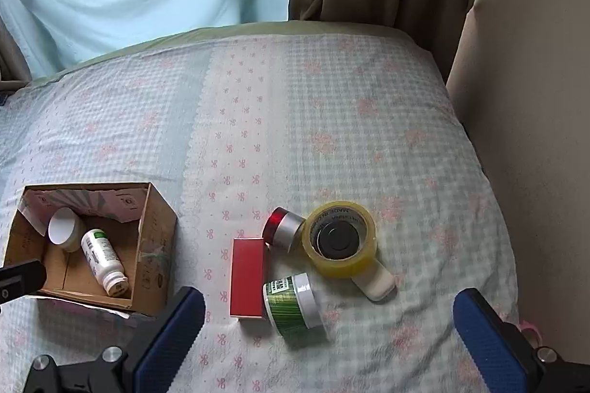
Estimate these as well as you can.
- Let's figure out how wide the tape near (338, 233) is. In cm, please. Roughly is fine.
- That'd be about 8cm.
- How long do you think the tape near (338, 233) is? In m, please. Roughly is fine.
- Best guess, 0.11m.
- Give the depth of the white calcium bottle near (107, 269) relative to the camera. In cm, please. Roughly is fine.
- About 32cm.
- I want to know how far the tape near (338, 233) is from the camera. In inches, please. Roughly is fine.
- Somewhere near 15in.
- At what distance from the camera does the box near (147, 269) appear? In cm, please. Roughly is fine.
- 31cm or so.
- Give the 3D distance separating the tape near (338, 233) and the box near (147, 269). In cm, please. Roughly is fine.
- It's about 24cm.
